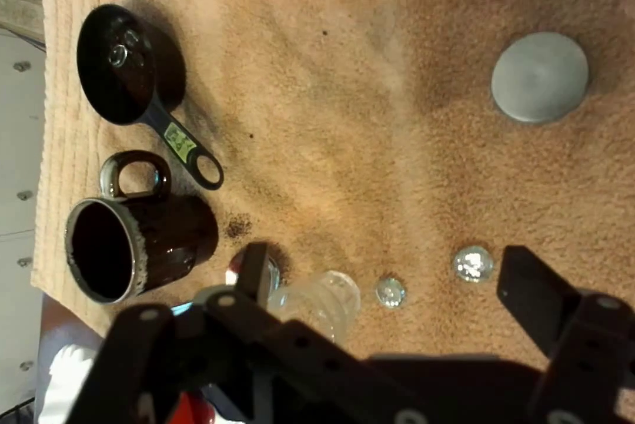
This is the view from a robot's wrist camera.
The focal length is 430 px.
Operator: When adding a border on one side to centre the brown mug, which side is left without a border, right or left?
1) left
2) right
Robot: 2
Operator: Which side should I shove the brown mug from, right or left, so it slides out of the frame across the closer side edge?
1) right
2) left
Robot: 1
